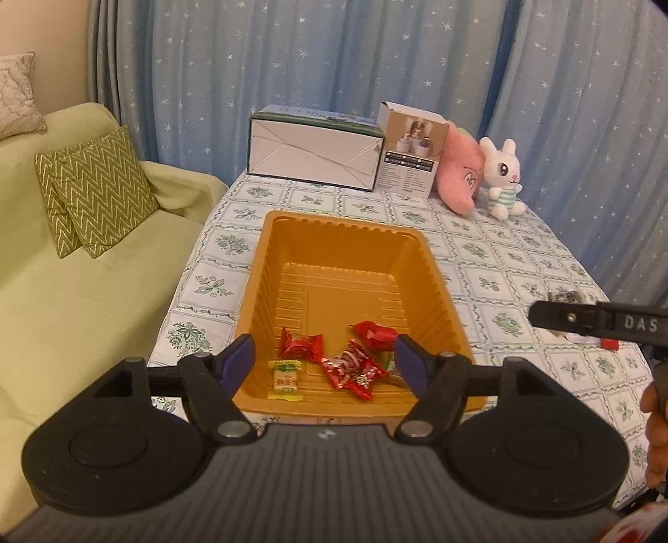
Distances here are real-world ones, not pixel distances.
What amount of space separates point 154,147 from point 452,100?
1161mm

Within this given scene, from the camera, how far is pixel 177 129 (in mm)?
1065

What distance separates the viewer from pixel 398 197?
2.148 feet

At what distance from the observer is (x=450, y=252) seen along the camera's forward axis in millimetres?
510

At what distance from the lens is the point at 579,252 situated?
87.2 centimetres

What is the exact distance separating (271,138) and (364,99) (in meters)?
0.436

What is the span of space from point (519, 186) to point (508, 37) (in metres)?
0.440

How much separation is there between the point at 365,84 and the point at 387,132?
36.5cm

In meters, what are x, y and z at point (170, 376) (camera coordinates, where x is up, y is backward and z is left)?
(-0.035, -0.085, 0.049)

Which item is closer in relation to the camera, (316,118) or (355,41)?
(316,118)

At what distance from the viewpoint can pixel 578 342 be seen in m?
0.374

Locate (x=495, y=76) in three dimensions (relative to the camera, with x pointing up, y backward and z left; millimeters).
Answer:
(523, -660, -468)

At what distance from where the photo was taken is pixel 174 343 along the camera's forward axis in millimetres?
295

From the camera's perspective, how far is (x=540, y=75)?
0.599m

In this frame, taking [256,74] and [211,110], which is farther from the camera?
[211,110]

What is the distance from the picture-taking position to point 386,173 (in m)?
0.648

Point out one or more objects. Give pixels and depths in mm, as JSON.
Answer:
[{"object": "white bunny plush", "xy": [503, 178], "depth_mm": 609}, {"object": "small product box", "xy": [411, 157], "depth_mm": 624}, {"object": "orange plastic tray", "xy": [342, 251], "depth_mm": 424}, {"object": "green sofa", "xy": [84, 301], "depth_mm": 684}, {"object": "pink plush", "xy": [459, 167], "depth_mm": 643}]

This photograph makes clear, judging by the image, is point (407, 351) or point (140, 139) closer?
point (407, 351)
